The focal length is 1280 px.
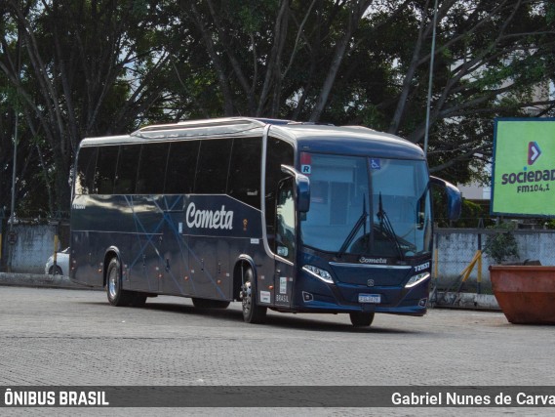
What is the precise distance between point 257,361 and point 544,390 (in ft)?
11.1

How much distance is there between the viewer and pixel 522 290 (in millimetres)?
24626

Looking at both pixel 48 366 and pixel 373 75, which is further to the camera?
pixel 373 75

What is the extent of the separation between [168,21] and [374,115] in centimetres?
760

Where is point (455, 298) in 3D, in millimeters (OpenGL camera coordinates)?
(4543, -2297, -32828)

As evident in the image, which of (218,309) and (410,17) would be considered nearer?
(218,309)

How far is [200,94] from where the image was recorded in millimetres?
44022

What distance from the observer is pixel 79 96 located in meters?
48.2

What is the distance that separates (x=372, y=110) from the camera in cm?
4092

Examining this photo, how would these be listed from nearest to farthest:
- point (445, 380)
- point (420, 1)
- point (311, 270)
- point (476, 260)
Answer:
point (445, 380) < point (311, 270) < point (476, 260) < point (420, 1)

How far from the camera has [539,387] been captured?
12212 mm

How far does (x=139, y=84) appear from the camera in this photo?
48014 millimetres

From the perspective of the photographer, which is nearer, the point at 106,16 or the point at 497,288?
the point at 497,288

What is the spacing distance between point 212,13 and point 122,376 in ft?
86.3

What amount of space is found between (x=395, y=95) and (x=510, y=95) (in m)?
4.44

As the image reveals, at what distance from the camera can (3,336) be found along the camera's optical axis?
16160 millimetres

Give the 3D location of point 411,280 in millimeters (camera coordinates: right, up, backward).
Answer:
(2203, -1190, -21148)

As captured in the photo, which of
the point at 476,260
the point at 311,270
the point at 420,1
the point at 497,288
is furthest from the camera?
the point at 420,1

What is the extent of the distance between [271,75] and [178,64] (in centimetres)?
689

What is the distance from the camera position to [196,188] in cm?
2382

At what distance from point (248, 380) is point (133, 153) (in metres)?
14.7

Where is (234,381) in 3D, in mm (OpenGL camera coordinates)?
(-408, -1641, -12186)

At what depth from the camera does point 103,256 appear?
27.5 metres
